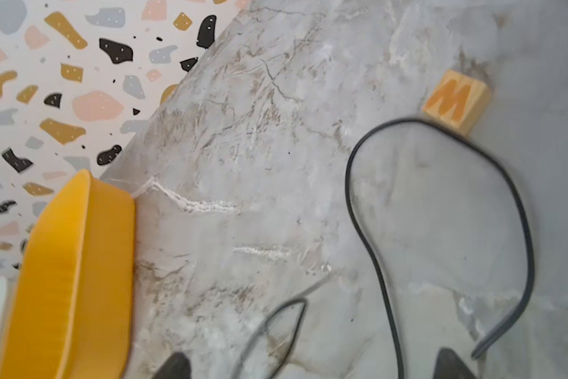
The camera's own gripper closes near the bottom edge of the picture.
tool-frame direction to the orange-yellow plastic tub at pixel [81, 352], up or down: down
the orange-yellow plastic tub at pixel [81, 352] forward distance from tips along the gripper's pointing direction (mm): 171
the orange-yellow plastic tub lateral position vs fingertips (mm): 200 to the left
